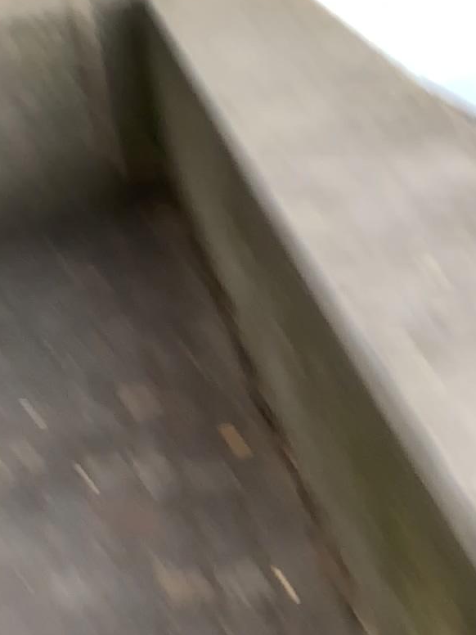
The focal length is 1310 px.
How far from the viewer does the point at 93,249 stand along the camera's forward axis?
13.8 feet

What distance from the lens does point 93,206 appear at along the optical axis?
4551mm

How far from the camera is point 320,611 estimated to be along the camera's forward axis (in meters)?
2.36

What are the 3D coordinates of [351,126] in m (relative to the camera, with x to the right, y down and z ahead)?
(0.21, -0.36, 2.50)

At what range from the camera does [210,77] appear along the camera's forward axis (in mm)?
2982

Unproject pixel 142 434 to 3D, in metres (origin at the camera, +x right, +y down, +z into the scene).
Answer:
(-0.22, 0.27, 3.08)

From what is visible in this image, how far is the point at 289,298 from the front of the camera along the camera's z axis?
2088 millimetres

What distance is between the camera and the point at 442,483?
55.8 inches

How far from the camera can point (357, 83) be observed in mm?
2821

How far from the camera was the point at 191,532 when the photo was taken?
2668 millimetres

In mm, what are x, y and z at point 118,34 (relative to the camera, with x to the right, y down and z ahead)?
(-394, -930, 4316)

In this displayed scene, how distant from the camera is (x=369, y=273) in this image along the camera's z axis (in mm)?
1899
